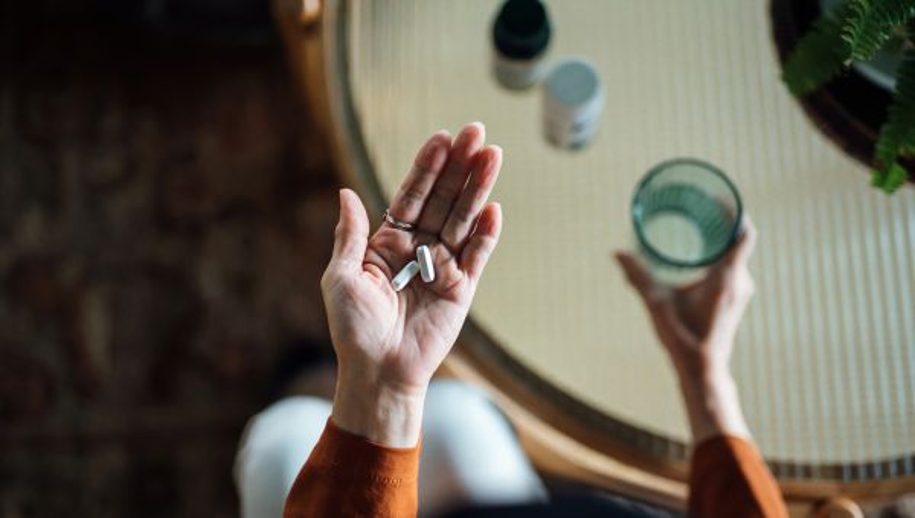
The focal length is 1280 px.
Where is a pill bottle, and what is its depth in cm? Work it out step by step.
Pixel: (572, 104)
Opposite edges: (568, 148), (577, 58)
Apparent size = sqrt((577 - 568)^2 + (148 - 58)^2) = 90 px
True size: about 7.4 cm
Depth = focal length * true size / apparent size = 1280 * 7.4 / 90 = 105.2 cm
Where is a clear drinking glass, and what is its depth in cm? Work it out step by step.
Pixel: (685, 218)
Opposite edges: (671, 282), (699, 160)
Apparent size = sqrt((699 - 671)^2 + (282 - 160)^2) = 125 px
True size: about 10.1 cm
Depth = focal length * true size / apparent size = 1280 * 10.1 / 125 = 103.4 cm
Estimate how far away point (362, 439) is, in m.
0.908
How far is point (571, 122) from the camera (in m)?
1.059
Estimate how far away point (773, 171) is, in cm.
108.4
